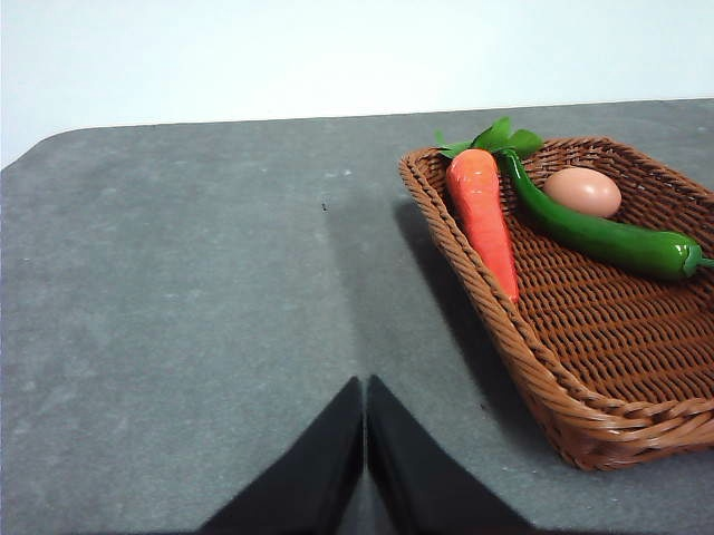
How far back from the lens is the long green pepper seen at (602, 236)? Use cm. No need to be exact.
about 36 cm
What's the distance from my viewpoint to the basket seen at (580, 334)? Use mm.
about 304 mm
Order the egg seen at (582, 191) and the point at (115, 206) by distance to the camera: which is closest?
the egg seen at (582, 191)
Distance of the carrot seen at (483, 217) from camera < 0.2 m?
no
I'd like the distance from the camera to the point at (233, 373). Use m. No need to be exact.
about 0.30 m
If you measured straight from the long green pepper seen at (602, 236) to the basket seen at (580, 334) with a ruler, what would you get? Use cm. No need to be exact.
about 9 cm
